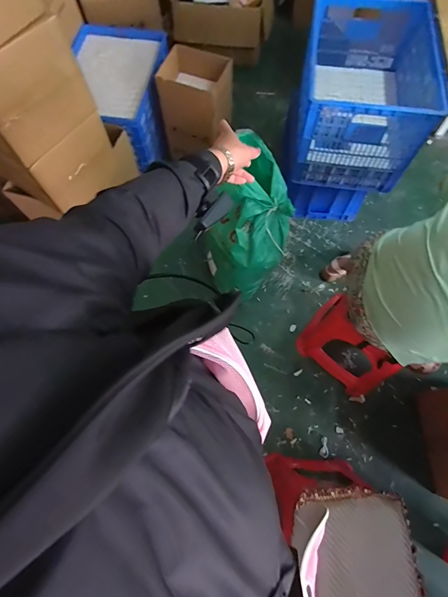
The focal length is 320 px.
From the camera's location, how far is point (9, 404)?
0.362 feet

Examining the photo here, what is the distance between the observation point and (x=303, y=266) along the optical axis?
168.2 centimetres

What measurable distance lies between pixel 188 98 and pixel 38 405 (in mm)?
1713

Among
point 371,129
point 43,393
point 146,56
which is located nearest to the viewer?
point 43,393

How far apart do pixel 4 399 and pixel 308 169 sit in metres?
1.485

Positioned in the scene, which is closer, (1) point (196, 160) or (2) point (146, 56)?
(1) point (196, 160)

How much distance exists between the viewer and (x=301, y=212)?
5.802 ft

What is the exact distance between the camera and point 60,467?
103 millimetres

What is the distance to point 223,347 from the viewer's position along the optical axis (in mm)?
491

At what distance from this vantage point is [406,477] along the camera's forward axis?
1373 mm

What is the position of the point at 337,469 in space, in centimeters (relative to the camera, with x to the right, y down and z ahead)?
(43.9, 65.9, 124.9)

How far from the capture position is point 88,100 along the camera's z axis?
3.234ft

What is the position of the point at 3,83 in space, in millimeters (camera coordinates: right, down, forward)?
(-522, -511, 772)

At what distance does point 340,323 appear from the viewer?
1.218 meters

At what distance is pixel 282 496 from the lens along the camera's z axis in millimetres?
1208

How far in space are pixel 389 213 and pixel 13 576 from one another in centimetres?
200.9

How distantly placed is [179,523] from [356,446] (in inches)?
56.19

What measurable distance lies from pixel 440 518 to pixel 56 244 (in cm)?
169.8

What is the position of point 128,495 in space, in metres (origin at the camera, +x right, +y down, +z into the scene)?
(-0.039, 0.081, 0.135)

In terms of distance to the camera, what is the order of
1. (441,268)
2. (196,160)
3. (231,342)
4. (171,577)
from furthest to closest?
(441,268) → (231,342) → (196,160) → (171,577)

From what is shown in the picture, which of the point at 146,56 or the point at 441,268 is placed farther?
the point at 146,56

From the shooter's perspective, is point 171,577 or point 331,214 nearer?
point 171,577

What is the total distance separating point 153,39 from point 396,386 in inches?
85.15
